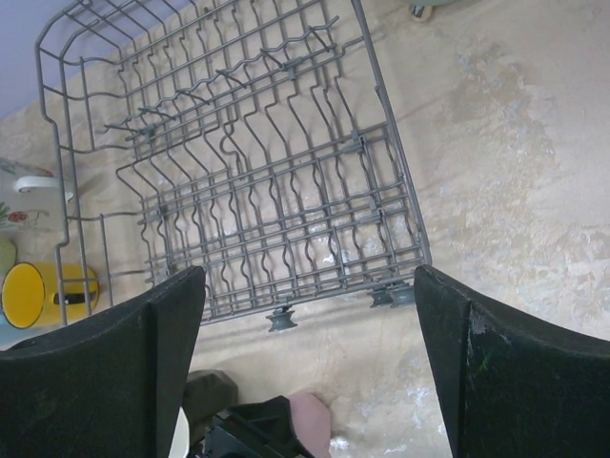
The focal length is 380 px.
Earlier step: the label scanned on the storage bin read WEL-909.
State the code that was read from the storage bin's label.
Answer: WEL-909
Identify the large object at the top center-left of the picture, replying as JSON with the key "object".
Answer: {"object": "wire dish rack"}
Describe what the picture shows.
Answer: A gray wire dish rack lies empty on a pale mottled surface, with a yellow cup and other items at the left and dark gripper fingers in the foreground.
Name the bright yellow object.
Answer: A yellow cup
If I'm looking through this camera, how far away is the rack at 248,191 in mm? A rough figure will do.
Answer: The rack at 248,191 sits about 478 mm away.
